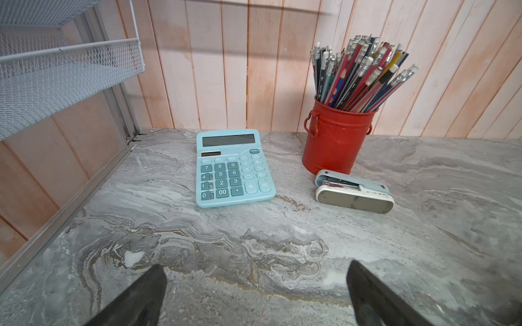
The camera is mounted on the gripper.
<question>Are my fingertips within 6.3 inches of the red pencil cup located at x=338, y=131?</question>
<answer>no</answer>
